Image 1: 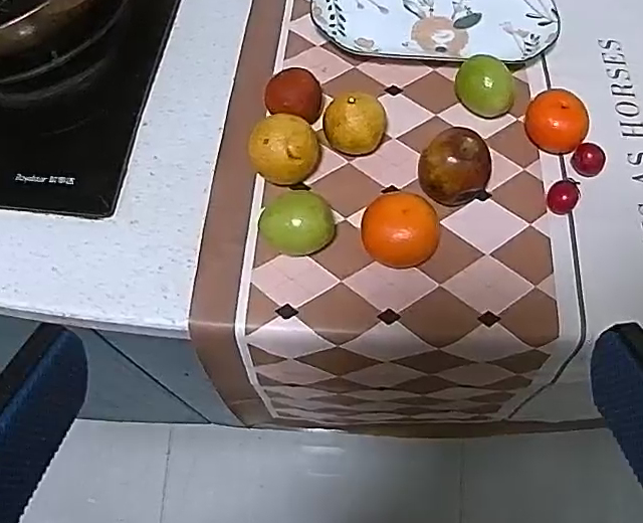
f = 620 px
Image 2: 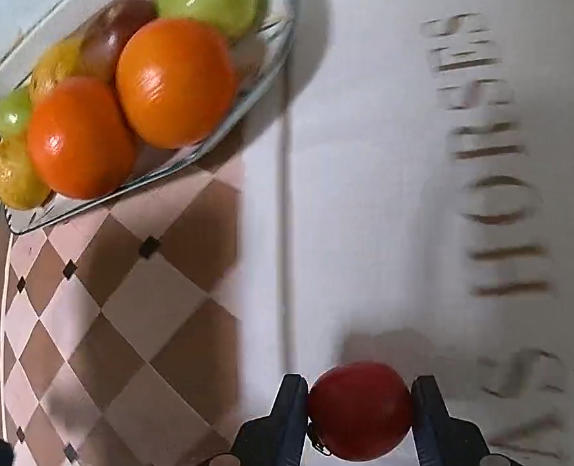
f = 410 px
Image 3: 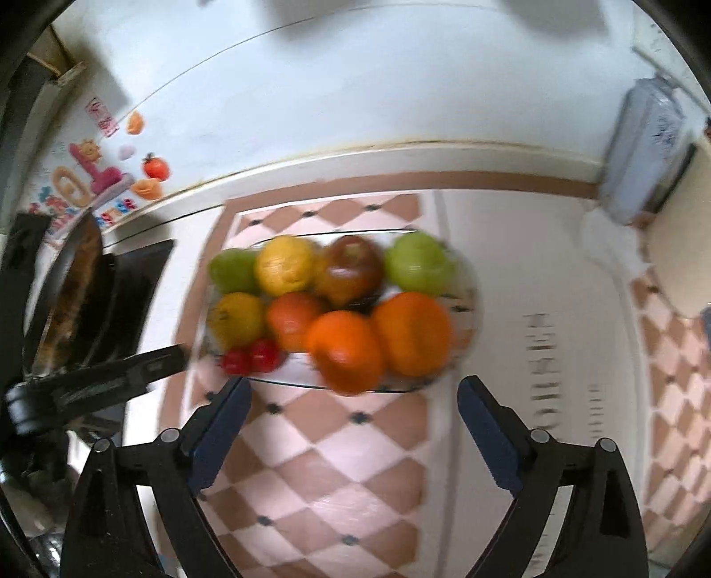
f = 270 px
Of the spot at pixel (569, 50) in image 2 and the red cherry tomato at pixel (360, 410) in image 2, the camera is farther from the spot at pixel (569, 50) in image 2.
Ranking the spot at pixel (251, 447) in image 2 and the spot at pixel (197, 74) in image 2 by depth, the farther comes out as the spot at pixel (197, 74) in image 2.
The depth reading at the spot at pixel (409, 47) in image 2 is 18 centimeters.
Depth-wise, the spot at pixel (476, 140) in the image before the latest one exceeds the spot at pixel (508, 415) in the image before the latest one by 3 centimeters.
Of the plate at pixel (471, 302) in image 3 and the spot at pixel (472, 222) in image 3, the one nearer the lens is the plate at pixel (471, 302) in image 3.
